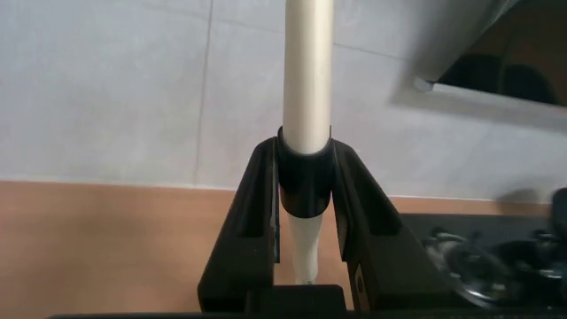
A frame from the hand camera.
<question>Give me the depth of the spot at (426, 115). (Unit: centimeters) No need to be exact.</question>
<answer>about 72 cm</answer>
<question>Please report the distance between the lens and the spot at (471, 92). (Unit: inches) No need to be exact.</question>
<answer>about 21 in</answer>
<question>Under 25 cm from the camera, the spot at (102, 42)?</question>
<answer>no</answer>
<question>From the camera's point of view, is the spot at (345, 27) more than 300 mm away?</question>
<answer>yes</answer>
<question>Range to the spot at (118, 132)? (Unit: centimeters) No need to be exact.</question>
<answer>about 62 cm</answer>
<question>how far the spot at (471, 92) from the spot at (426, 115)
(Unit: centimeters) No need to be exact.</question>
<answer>about 18 cm</answer>
